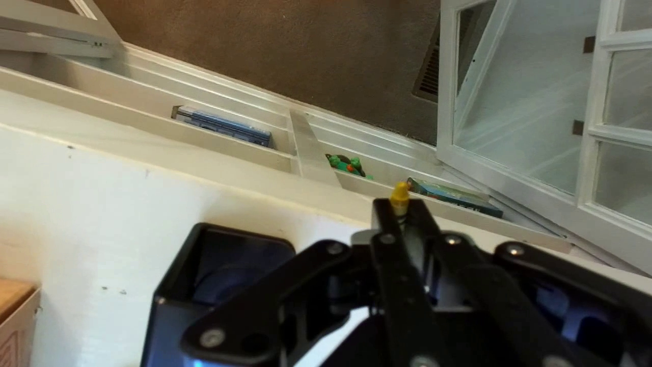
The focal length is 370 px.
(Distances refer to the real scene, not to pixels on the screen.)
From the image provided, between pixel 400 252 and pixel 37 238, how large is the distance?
178 mm

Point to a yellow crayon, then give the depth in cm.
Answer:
(400, 192), 16.7 cm

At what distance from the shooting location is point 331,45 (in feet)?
3.878

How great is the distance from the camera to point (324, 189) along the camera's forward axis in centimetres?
24.2

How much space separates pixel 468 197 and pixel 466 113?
1.450 feet

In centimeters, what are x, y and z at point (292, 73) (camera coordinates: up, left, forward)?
(35.8, 11.7, 119.6)

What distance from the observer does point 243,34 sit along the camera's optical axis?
3.757ft

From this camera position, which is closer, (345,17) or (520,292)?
(520,292)

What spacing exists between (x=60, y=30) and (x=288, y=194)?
818 millimetres

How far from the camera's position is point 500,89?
3.629ft

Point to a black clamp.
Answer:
(382, 272)

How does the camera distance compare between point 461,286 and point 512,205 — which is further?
point 512,205

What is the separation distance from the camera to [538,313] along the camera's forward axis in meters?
0.086

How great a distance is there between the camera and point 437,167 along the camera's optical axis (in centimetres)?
120.8

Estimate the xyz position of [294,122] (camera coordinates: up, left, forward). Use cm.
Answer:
(13.2, 7.2, 79.2)

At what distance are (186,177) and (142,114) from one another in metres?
0.416

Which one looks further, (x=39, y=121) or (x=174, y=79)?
(x=174, y=79)

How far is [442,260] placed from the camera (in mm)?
117

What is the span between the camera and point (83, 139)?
18.2 centimetres
